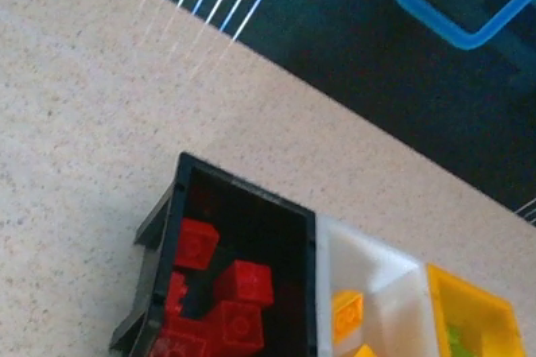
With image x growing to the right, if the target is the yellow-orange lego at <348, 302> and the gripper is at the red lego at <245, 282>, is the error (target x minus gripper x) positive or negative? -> Positive.
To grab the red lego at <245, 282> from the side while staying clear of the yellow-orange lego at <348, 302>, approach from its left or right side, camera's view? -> Left.
